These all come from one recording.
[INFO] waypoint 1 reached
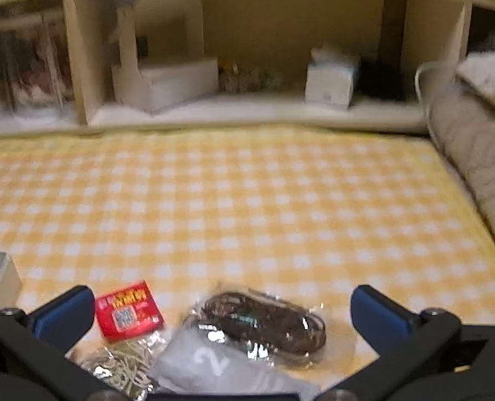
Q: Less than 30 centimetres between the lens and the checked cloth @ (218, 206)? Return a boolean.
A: False
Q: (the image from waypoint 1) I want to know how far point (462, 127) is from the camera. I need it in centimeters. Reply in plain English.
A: Relative to the camera, point (462, 127) sits at a depth of 58.1 centimetres.
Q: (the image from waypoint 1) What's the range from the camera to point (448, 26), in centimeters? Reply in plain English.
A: Point (448, 26) appears at a camera distance of 64.0 centimetres.
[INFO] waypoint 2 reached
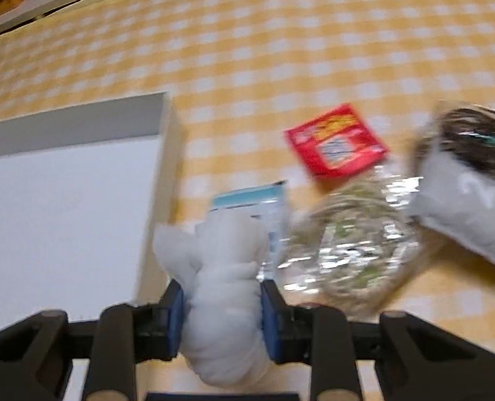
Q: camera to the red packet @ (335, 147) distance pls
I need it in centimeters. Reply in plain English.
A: The distance between the lens and the red packet @ (335, 147) is 30.7 centimetres.
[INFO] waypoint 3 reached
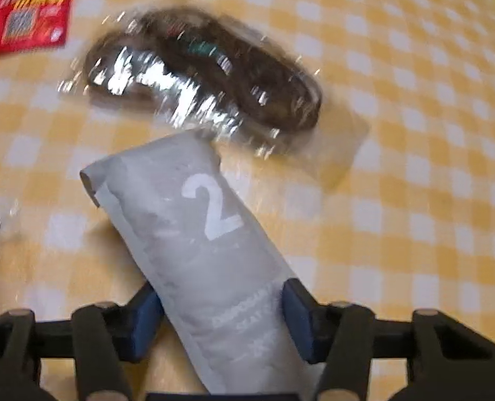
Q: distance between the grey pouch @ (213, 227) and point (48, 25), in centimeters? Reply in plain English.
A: Taking depth into account, the grey pouch @ (213, 227) and point (48, 25) are 19.4 centimetres apart.
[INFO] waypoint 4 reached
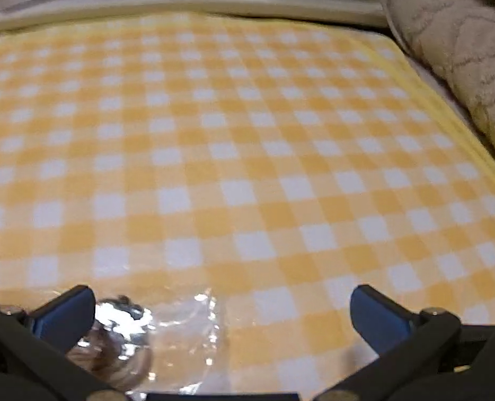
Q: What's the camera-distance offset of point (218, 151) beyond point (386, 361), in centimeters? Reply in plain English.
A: Along the optical axis, point (218, 151) is offset behind point (386, 361) by 20.2 centimetres.
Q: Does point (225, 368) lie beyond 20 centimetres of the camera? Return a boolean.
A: False
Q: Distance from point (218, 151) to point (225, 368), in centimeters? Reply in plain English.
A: Measured point to point, point (225, 368) and point (218, 151) are 15.2 centimetres apart.
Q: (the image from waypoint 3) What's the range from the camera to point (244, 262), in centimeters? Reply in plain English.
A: Seen from the camera, point (244, 262) lies at a depth of 13.3 centimetres.
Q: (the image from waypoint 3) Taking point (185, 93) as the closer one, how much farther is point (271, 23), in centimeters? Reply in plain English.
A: The camera's distance to point (271, 23) is greater than its distance to point (185, 93) by 4.6 centimetres.
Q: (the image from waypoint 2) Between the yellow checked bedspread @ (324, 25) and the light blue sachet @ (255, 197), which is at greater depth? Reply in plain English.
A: Depth comparison of the yellow checked bedspread @ (324, 25) and the light blue sachet @ (255, 197): the farther is the yellow checked bedspread.
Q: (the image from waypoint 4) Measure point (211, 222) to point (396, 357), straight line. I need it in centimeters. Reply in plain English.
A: The vector from point (211, 222) to point (396, 357) has a length of 16.5 centimetres.
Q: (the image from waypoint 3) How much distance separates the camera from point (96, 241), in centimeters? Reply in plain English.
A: In camera coordinates, point (96, 241) has a depth of 18.1 centimetres.
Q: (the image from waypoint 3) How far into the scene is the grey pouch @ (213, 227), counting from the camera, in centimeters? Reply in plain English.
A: The grey pouch @ (213, 227) is at a depth of 13.8 centimetres.
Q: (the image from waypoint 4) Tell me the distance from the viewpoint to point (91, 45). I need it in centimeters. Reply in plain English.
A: The camera sees point (91, 45) at a depth of 37.7 centimetres.
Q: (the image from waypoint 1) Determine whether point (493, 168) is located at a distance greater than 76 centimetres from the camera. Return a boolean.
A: False
